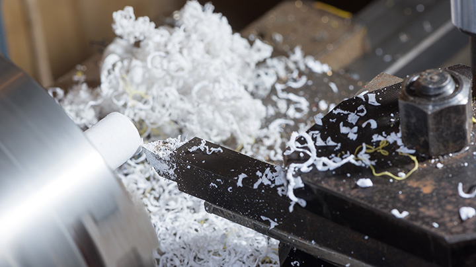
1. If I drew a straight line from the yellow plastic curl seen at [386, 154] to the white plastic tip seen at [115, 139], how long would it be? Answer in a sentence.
The segment joining the yellow plastic curl seen at [386, 154] and the white plastic tip seen at [115, 139] has a length of 10.0 centimeters.
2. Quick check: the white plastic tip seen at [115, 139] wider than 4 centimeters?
No
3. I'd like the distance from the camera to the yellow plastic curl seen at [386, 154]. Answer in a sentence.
Looking through the camera, the yellow plastic curl seen at [386, 154] is about 32.1 centimeters away.
